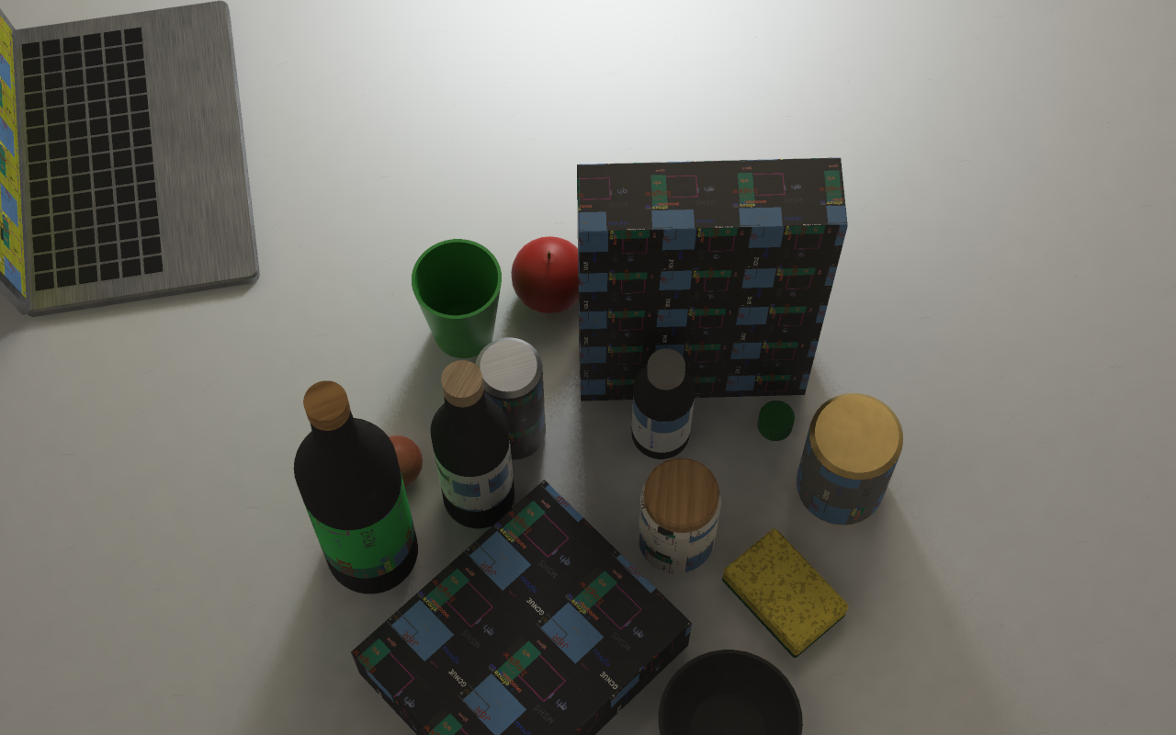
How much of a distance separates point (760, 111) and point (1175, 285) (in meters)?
0.402

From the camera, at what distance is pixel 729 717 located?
1471 millimetres

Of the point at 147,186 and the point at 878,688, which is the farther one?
the point at 147,186

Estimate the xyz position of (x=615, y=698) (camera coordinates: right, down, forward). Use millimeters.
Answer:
(21, 254, 1426)

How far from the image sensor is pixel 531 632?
1441 mm

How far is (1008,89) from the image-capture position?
1.728 m

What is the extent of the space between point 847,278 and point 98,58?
0.720 metres

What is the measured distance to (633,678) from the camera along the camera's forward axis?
142.6cm

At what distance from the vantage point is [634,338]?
1484mm

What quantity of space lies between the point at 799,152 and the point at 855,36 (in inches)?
5.57

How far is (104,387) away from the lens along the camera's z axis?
62.93 inches

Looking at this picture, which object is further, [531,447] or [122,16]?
[122,16]

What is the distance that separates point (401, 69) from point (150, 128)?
0.776 feet

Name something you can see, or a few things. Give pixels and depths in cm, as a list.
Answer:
- bottle [662, 405]: 147.9 cm
- box [706, 271]: 138.5 cm

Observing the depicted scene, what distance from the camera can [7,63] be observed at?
169.9cm

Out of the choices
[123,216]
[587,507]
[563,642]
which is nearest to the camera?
[563,642]

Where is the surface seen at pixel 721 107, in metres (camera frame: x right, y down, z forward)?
(0.124, -0.241, 1.720)

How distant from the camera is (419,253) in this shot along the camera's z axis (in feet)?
5.427
